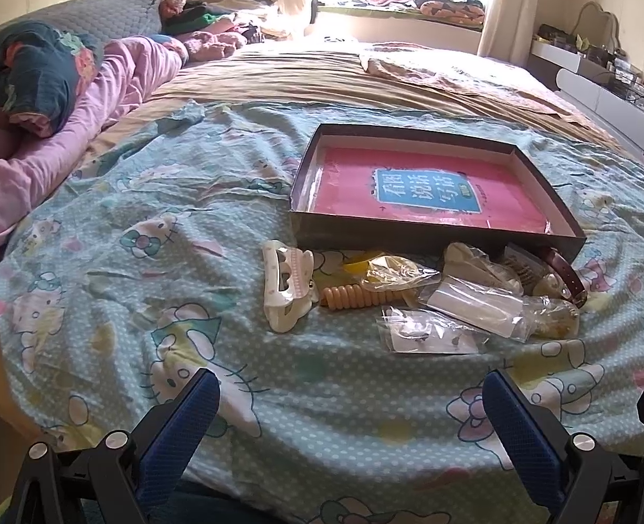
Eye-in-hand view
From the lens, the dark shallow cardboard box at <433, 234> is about 26.8 centimeters away.
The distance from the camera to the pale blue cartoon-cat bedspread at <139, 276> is 27.5 centimeters.
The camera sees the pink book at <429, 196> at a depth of 35.1 centimeters.
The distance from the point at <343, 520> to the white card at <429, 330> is 13.8 centimeters.
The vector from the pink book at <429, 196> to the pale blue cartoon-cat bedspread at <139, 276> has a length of 31.8 centimeters.
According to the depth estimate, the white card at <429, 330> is 20.9 centimeters from the camera.
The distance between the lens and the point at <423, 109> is 61.4 centimeters.
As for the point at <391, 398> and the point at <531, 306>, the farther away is the point at <531, 306>.
